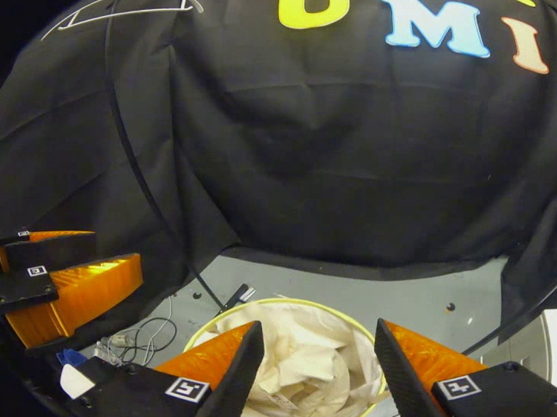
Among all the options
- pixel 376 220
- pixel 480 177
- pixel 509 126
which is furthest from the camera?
pixel 376 220

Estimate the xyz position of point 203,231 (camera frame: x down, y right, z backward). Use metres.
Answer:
(0.120, -0.367, -1.150)

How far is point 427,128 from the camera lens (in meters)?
0.658

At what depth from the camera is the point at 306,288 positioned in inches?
42.46

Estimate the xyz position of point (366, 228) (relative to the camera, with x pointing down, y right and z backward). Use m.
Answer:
(0.094, 0.368, -0.981)

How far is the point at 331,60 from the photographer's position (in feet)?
2.048

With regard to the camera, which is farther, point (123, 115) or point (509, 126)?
point (123, 115)

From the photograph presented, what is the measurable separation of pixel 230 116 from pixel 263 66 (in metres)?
0.239

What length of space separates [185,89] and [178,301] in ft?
3.674

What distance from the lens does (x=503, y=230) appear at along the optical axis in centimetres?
78.3

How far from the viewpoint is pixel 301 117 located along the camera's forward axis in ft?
2.519

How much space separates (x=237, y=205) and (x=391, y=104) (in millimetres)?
772

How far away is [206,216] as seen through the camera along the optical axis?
112.9cm

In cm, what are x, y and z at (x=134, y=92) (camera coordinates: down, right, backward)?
(-51.4, -58.3, -73.6)

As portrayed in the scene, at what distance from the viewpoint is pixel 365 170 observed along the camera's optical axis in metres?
0.820

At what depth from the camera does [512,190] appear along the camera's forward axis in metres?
0.662

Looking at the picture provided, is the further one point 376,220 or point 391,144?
point 376,220

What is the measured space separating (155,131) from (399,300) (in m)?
1.333

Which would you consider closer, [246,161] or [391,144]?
[391,144]

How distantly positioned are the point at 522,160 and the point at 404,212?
0.572 m

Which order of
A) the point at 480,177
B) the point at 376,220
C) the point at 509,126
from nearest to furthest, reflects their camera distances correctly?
the point at 509,126 → the point at 480,177 → the point at 376,220

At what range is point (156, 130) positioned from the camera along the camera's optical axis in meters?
0.881

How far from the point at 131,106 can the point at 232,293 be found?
3.408 feet
